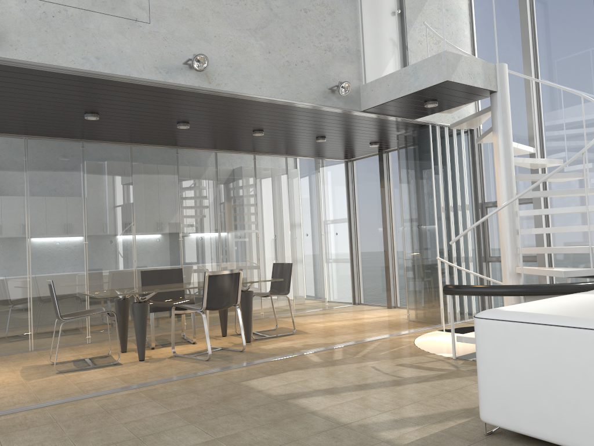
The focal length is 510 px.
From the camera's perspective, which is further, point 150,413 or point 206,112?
point 206,112

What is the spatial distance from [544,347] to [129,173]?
6041 millimetres

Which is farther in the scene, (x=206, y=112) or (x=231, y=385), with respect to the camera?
(x=206, y=112)

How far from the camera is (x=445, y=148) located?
7.05 m

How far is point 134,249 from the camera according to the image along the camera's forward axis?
23.7ft

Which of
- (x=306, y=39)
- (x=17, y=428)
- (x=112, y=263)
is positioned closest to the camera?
(x=17, y=428)

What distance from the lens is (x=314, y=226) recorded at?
356 inches

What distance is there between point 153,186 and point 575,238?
18.5 ft

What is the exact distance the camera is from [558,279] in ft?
21.3

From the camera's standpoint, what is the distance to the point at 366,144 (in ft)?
26.9

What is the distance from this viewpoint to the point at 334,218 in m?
9.33

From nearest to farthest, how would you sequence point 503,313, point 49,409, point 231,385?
point 503,313 < point 49,409 < point 231,385

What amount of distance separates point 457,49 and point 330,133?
1.97 m

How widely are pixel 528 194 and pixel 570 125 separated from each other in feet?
4.87

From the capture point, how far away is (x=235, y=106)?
18.5ft

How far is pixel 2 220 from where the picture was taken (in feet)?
20.7

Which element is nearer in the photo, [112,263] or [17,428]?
[17,428]

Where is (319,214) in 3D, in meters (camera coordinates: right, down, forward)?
(0.41, -0.15, 9.11)

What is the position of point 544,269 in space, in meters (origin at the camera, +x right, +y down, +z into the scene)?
(2.35, 0.44, 4.88)

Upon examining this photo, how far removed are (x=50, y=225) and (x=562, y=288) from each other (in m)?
5.90

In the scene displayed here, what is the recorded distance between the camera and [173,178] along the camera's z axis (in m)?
7.58

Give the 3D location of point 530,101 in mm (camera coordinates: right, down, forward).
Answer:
(3021, -1572, 6656)

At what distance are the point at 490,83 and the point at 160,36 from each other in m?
3.42
